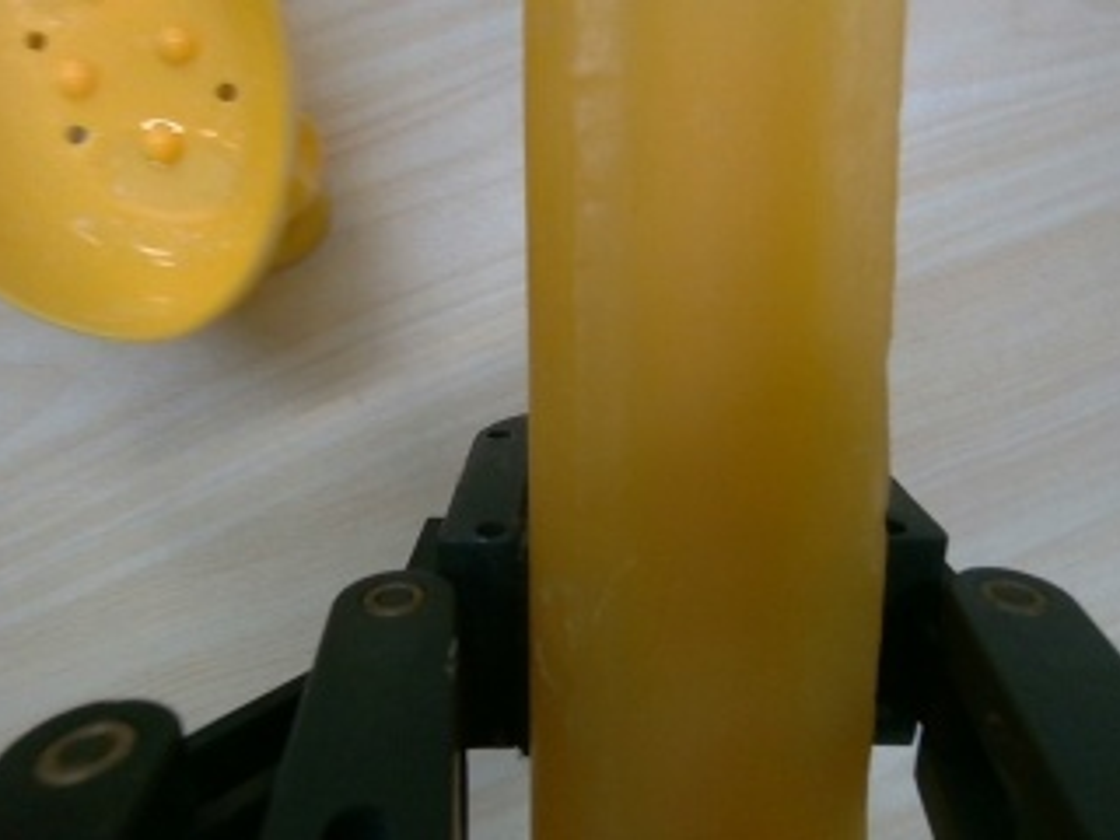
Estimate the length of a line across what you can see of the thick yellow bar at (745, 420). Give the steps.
Physical size ~ 3.1 cm
Opposite edges: (533, 420), (883, 420)
Size in pixels = 883 - 533 = 350 px
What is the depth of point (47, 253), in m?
0.140
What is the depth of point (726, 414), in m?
0.063
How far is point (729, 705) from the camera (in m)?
0.066
